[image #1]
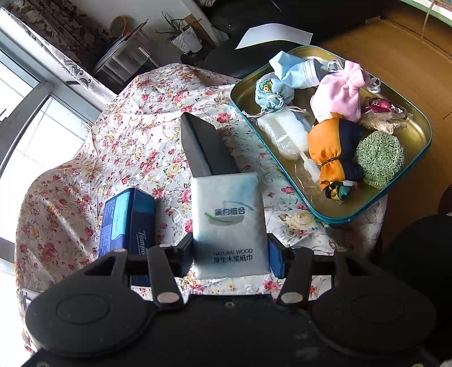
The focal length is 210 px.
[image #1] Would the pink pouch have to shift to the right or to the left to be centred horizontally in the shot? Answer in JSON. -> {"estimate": "left"}
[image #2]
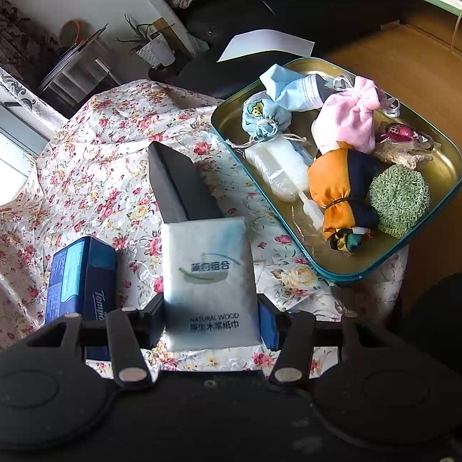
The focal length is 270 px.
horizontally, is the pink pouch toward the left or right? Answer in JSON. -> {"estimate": "right"}
